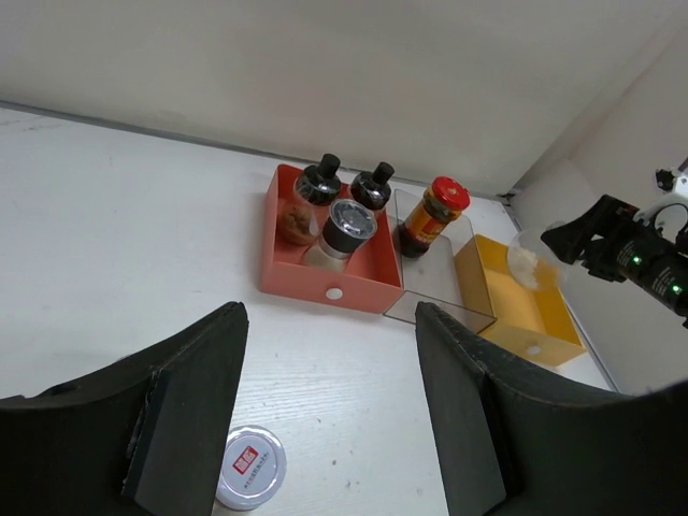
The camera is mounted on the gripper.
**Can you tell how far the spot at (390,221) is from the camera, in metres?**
0.717 m

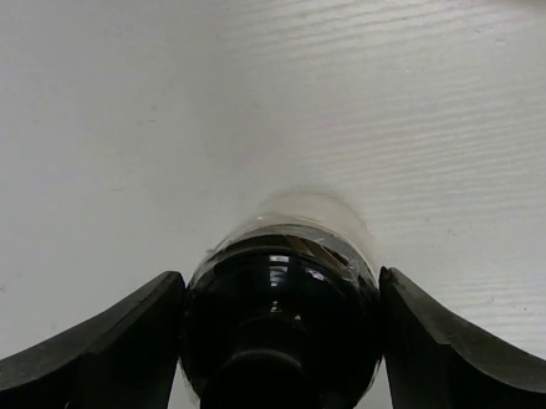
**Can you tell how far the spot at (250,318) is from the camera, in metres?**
0.115 m

